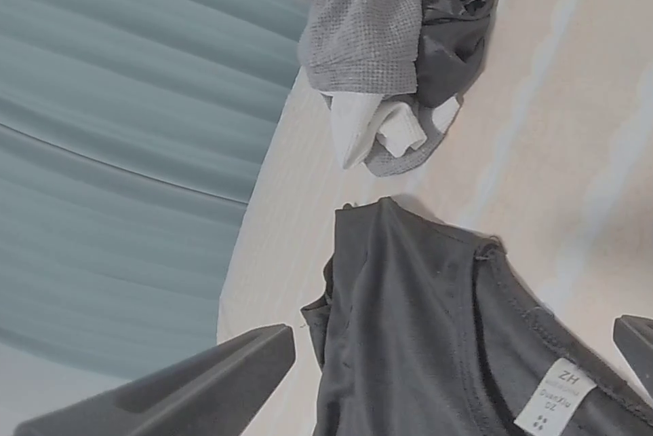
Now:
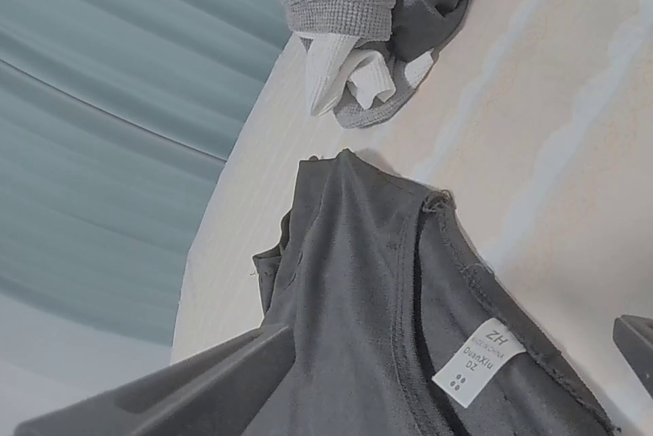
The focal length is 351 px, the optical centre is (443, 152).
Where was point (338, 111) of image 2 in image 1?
[369, 161]
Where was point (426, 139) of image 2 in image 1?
[465, 186]
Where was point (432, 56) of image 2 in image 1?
[457, 100]
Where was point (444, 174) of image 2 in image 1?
[489, 220]
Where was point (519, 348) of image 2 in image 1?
[591, 384]
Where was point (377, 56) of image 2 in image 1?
[404, 107]
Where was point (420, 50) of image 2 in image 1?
[444, 96]
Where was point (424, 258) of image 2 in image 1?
[482, 304]
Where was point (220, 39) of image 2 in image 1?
[226, 85]
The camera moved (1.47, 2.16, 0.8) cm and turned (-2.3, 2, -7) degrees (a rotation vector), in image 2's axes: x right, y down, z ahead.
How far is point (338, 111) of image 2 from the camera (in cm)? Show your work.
Same point in image 1: (369, 161)
Lens distortion: small
Corrected for the turn = (369, 161) rotated by (2.3, -2, 7) degrees = (356, 137)
Parallax in y = 137 − 111 = 26 px
Pixels from centre = 137 − 152 = -15 px
Depth = (focal length × move down − pixels from centre × move ahead) ÷ parallax = (351 × 2.16 − (-15) × 0.8) ÷ 26 = (758.16 − (-12)) ÷ 26 = 770.16 ÷ 26 = 29.6 cm
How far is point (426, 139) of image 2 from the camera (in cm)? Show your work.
Same point in image 1: (465, 186)
Lens distortion: small
Corrected for the turn = (465, 186) rotated by (2.3, -2, 7) degrees = (449, 173)
Parallax in y = 173 − 139 = 34 px
Pixels from centre = 173 − 152 = 21 px
Depth = (focal length × move down − pixels from centre × move ahead) ÷ parallax = (351 × 2.16 − 21 × 0.8) ÷ 34 = (758.16 − 16.8) ÷ 34 = 741.36 ÷ 34 = 21.8 cm
